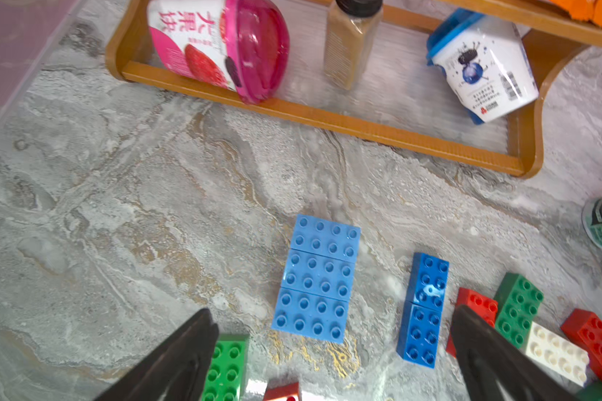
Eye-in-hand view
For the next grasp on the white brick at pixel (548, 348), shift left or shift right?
Horizontally, the white brick at pixel (548, 348) is offset from the gripper to the right.

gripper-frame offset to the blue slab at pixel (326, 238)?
Using the gripper's own axes, the move from the fingertips to the blue slab at pixel (326, 238) is 0.8 cm left, 6.3 cm down and 12.1 cm forward.

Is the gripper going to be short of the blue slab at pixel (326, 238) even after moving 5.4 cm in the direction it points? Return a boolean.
True

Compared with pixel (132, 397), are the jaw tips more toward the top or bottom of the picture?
The jaw tips are closer to the top edge than pixel (132, 397).

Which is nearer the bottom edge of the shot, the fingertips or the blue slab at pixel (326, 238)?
The fingertips are nearer the bottom of the shot than the blue slab at pixel (326, 238).

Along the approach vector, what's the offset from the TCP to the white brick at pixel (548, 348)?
Moving straight along its axis, the tool tip reaches the level of the white brick at pixel (548, 348) after 8.6 cm.

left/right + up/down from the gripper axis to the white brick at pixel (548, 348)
In the gripper frame, pointing the fingers straight at the white brick at pixel (548, 348) calls for a shift of 21.8 cm right and 16.7 cm down.

